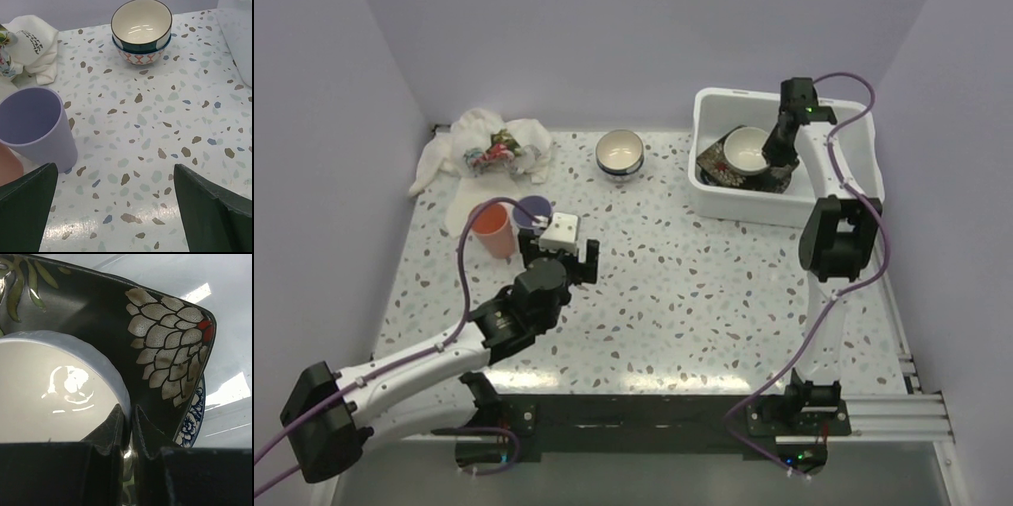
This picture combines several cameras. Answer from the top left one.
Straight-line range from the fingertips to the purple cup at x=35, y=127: 0.22 metres.
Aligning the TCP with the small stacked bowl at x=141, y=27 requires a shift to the right.
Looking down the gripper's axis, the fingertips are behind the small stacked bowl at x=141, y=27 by 0.37 metres.
